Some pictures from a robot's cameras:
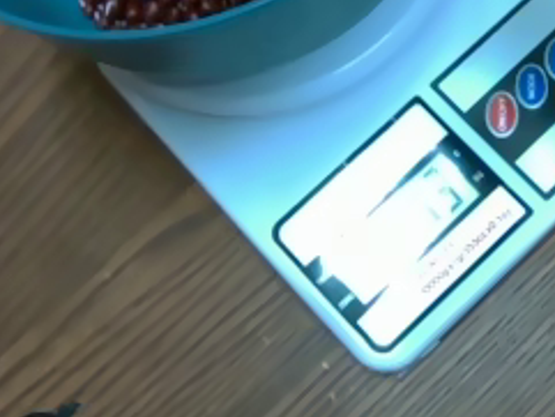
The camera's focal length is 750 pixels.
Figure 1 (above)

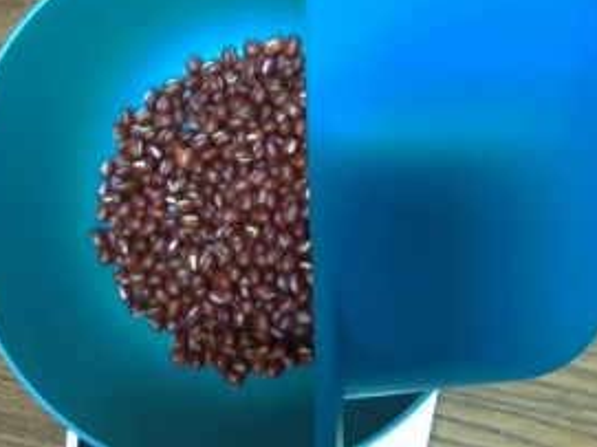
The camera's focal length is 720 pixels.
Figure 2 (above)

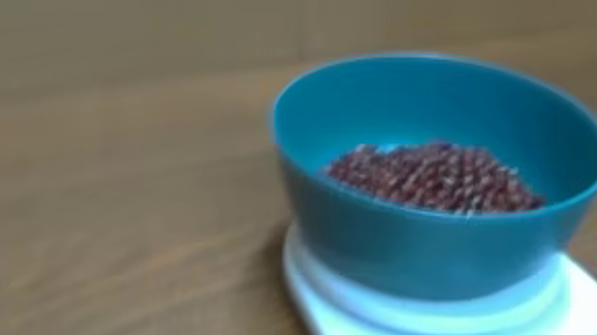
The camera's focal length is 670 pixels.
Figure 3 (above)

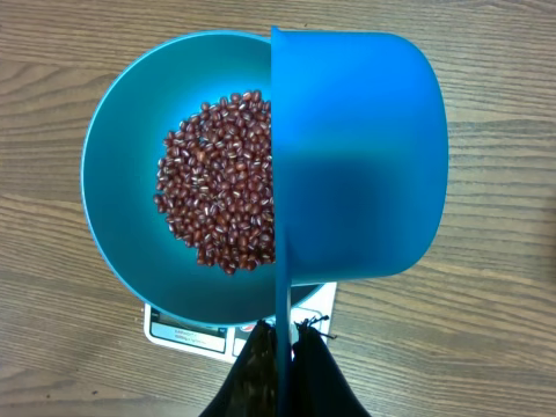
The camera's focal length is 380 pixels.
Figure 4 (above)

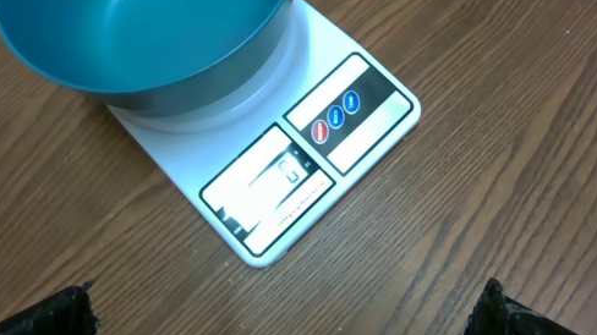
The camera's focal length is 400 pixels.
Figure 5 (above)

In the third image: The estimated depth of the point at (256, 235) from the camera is 42 cm.
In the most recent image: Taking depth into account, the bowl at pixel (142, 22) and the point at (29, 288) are 19 cm apart.
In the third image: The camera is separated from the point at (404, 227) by 28 cm.
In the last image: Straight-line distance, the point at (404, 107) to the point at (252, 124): 10 cm.
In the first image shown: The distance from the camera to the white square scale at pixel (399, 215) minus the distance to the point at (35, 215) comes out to -6 cm.
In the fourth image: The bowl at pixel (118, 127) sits 24 cm from the camera.
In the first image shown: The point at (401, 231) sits 24 cm from the camera.
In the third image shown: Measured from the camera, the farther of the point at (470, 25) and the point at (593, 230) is the point at (470, 25).
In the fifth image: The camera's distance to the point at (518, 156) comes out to 26 cm.
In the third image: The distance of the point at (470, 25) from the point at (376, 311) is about 49 cm.
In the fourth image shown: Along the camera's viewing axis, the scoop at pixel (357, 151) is 9 cm out.
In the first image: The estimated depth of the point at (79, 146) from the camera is 31 cm.
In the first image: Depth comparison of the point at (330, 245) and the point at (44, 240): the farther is the point at (44, 240).
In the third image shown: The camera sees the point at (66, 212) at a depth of 43 cm.
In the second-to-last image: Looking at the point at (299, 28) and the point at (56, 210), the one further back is the point at (56, 210).
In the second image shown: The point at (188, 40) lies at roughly 27 cm from the camera.
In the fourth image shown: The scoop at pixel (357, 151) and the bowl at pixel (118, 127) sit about 19 cm from each other.
